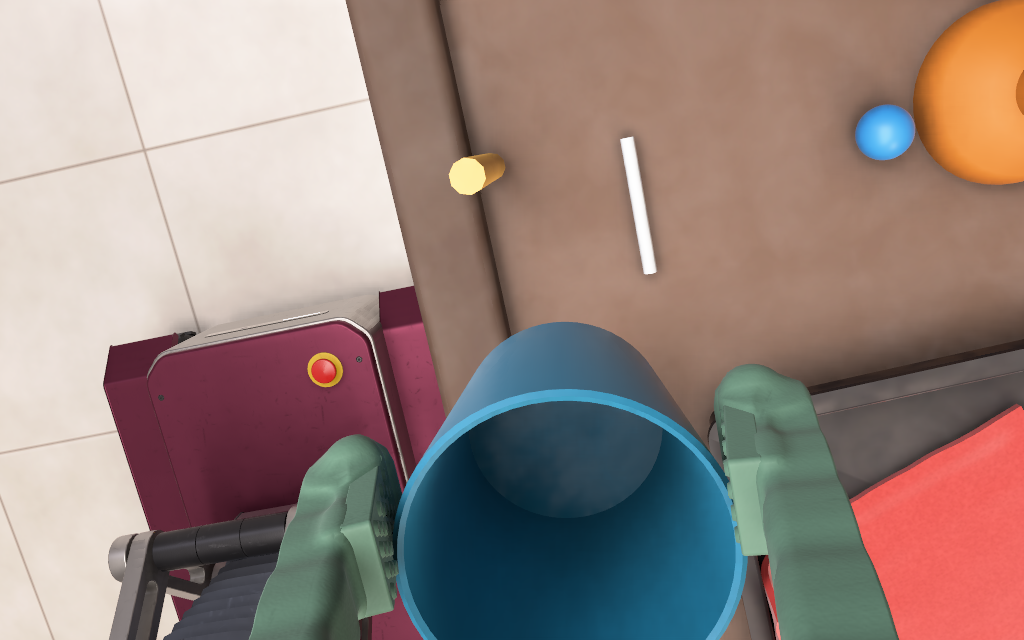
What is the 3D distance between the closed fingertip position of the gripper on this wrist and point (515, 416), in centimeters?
4.8

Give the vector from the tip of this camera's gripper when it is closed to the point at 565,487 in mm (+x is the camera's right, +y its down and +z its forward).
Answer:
(6, 18, 51)

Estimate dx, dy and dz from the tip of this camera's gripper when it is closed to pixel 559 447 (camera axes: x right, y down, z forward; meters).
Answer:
(0.004, 0.006, 0.048)

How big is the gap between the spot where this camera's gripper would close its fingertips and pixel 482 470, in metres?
0.056

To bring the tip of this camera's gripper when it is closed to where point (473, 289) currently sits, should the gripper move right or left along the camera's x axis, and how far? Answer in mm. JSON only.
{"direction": "left", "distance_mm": 32}

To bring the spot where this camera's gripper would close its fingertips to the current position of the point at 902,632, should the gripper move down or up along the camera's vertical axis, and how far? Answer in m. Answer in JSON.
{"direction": "down", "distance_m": 0.170}

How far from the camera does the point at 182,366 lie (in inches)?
41.40

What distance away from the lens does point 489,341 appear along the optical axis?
466mm

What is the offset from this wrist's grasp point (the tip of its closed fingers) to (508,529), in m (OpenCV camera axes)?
(-0.010, 0.027, 0.040)

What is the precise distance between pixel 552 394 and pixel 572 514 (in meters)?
0.091

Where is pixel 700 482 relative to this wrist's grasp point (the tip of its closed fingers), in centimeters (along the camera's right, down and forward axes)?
(3.2, 0.6, 0.3)

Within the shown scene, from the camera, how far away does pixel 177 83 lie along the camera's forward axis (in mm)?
1229

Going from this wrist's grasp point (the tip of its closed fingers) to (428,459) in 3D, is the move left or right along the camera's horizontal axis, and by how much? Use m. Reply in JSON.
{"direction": "left", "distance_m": 0.025}

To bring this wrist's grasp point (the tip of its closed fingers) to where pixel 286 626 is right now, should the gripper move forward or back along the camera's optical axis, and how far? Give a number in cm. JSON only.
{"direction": "back", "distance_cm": 5.8}

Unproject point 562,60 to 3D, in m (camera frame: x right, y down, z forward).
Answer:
(0.029, -0.148, 0.447)

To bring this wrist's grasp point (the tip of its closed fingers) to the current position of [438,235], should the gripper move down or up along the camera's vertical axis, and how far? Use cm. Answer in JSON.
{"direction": "up", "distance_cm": 7.9}

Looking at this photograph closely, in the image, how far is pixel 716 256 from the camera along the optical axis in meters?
0.467

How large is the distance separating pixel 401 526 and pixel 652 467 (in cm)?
9.1

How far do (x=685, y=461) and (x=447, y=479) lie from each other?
0.190 feet

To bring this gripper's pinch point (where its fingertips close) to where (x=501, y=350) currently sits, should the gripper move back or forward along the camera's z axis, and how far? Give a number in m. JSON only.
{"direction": "forward", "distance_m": 0.033}
